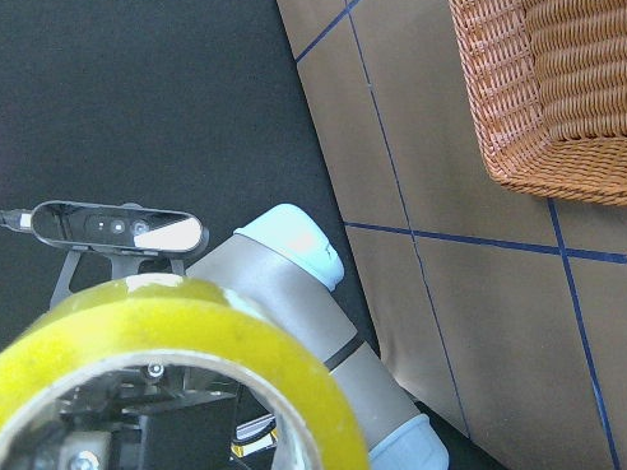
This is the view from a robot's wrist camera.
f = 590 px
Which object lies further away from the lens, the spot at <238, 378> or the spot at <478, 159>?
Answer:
the spot at <478, 159>
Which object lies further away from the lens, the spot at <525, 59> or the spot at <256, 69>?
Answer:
the spot at <256, 69>
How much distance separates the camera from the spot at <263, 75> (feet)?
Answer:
5 feet
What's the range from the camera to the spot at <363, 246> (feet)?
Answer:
4 feet
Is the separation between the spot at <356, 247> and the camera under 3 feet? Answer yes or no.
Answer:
no
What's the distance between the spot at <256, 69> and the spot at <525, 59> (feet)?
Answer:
3 feet
